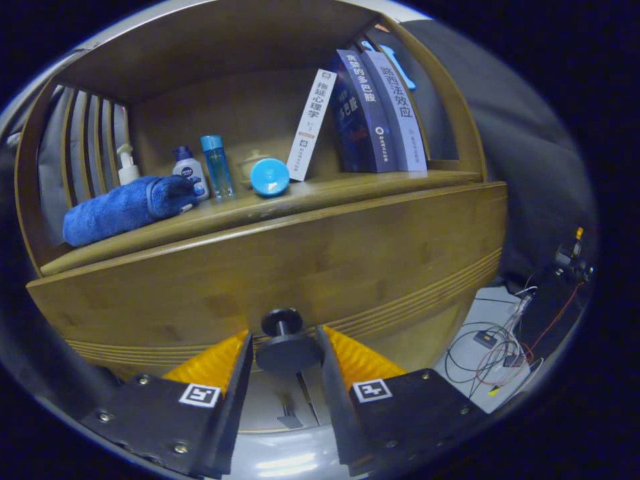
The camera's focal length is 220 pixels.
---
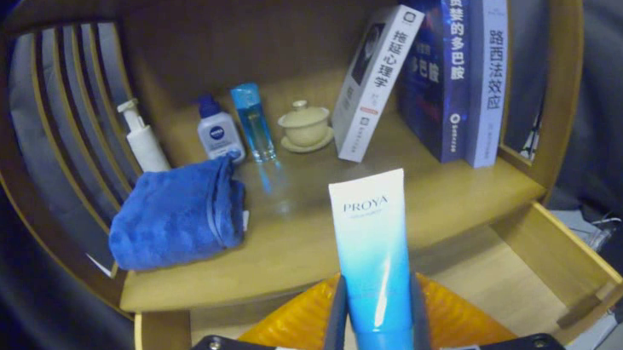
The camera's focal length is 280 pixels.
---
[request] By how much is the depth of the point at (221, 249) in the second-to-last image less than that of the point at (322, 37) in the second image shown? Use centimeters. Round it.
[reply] 31 centimetres
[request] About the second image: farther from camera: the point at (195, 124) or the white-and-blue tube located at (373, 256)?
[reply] The point at (195, 124)
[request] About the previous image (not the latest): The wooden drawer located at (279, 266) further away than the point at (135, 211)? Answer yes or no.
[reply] No
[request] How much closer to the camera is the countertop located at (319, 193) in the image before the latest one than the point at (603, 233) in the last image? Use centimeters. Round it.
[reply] 51 centimetres
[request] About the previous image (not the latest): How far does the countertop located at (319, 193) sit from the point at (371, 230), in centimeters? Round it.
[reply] Roughly 5 centimetres
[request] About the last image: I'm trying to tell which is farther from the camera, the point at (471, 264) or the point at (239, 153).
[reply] The point at (239, 153)
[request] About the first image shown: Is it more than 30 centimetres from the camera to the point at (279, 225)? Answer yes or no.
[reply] No
